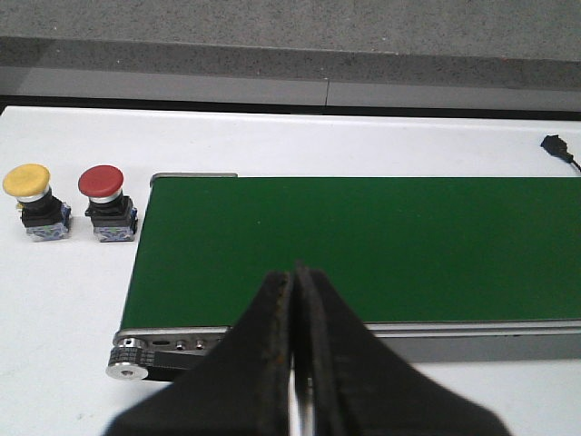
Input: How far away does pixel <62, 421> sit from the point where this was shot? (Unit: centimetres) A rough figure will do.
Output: It's about 33 cm away.
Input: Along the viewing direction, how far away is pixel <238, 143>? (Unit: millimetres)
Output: 553 mm.
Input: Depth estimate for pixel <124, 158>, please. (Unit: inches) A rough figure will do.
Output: Its depth is about 21 in.
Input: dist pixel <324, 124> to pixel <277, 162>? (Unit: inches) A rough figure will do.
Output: I get 4 in.
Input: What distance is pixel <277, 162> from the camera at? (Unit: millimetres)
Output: Somewhere near 535 mm.
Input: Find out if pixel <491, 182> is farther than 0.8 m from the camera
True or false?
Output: false
